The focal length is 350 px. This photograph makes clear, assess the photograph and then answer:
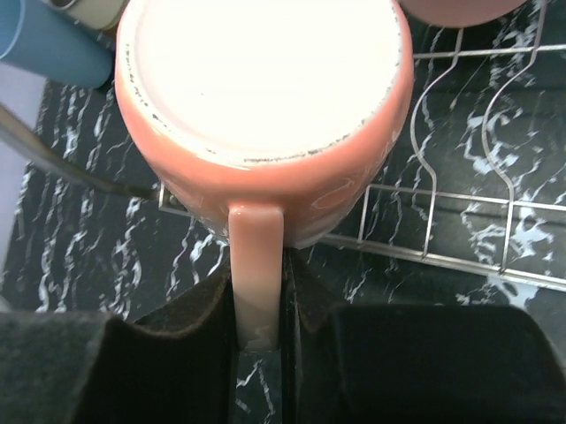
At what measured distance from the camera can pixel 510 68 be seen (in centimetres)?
22.6

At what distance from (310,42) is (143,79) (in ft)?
0.141

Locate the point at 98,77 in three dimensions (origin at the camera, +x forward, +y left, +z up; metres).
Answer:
(0.416, 0.223, 0.167)

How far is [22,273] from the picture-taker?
0.486m

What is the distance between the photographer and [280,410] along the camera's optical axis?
0.926 ft

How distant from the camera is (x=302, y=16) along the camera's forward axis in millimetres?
90

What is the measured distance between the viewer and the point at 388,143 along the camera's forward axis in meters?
0.092

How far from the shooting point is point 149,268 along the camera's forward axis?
367 mm

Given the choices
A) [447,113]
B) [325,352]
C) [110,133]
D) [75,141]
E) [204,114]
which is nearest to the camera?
[325,352]

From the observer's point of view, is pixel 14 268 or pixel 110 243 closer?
pixel 110 243

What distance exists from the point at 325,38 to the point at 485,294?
203 mm

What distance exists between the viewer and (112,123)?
41.6 cm

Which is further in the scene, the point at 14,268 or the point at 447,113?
the point at 14,268

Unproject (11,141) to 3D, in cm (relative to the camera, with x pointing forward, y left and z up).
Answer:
(17.7, 14.0, 3.8)

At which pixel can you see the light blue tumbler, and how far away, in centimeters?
(44, 49), 35.2 centimeters

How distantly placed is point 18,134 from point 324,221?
0.549ft

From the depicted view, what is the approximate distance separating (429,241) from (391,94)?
17.8 cm

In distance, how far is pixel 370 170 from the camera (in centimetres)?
9.4
